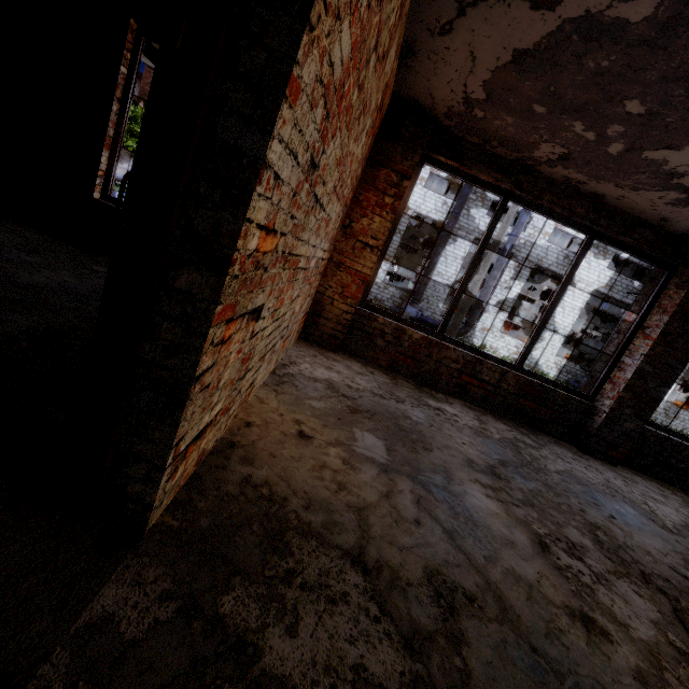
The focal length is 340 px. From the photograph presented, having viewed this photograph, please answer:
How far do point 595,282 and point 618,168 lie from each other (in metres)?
24.5

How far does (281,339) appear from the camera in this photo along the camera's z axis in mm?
3139

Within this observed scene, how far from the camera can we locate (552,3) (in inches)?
85.1

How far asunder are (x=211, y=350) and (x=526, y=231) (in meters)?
26.1

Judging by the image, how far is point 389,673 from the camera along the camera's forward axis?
1.25 meters

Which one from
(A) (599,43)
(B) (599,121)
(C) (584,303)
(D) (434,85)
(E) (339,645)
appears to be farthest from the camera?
(C) (584,303)

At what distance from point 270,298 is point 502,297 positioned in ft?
81.8

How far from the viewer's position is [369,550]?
68.8 inches

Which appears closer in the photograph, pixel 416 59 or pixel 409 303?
pixel 416 59

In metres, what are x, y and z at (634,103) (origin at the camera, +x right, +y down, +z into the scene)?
(2.26, -1.87, 2.68)

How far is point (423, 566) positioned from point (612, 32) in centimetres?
341

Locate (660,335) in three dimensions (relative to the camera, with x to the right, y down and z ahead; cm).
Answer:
(428, -12, 466)

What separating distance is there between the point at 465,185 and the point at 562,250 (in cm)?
812

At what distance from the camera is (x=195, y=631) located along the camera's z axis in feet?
3.72

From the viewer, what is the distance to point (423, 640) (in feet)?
4.65

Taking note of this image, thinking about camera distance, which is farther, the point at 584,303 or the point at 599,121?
the point at 584,303

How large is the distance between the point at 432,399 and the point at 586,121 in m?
3.31

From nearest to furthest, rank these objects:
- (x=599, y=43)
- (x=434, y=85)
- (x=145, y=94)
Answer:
1. (x=599, y=43)
2. (x=434, y=85)
3. (x=145, y=94)

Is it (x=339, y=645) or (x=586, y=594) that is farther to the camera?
(x=586, y=594)

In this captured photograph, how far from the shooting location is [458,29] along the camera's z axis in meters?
2.68

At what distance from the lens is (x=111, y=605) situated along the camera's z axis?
111 centimetres

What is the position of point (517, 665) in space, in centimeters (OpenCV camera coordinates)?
(74, 138, 147)

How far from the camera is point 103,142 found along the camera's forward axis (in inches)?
179
